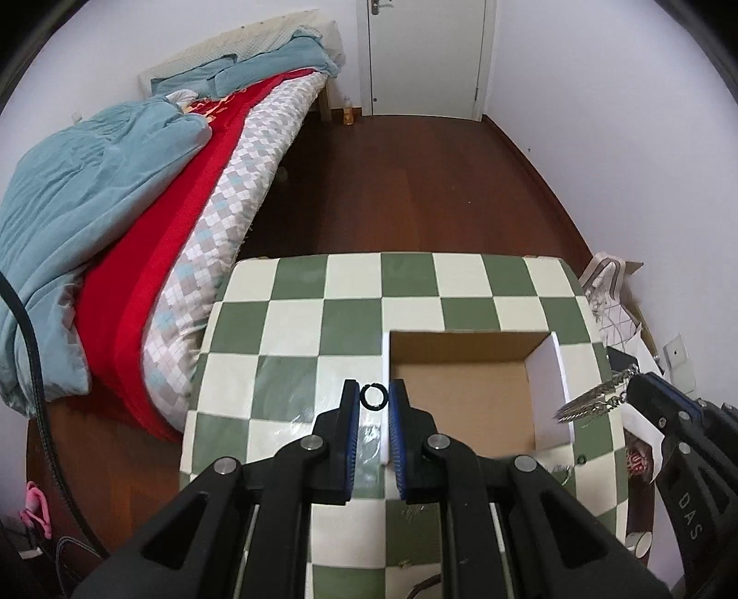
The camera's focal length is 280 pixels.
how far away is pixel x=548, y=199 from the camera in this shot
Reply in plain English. It's roughly 116.7 centimeters from the lens.
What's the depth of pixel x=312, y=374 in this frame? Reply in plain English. Around 31.5 centimeters.
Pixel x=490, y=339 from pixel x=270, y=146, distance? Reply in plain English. It's about 75.1 centimeters.
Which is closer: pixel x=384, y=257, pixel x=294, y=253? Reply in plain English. Going with pixel x=384, y=257.
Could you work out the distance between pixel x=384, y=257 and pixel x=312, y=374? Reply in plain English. Roughly 19.5 centimeters.
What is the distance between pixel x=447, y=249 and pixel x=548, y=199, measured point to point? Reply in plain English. About 73.4 centimeters apart.
